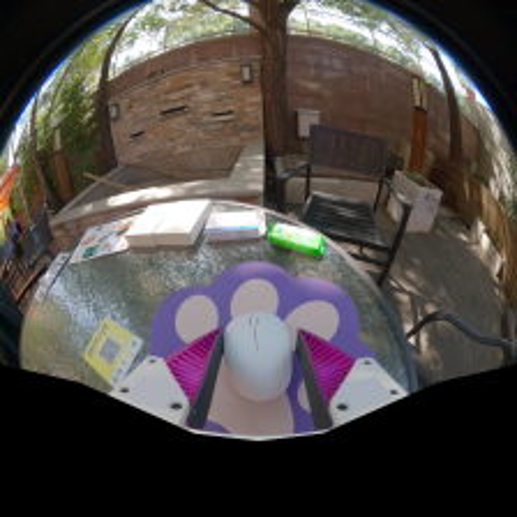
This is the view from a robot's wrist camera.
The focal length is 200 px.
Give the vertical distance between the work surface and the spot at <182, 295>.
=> 0.0 cm
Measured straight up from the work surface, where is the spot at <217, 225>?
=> 1.8 cm
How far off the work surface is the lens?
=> 20.8 cm
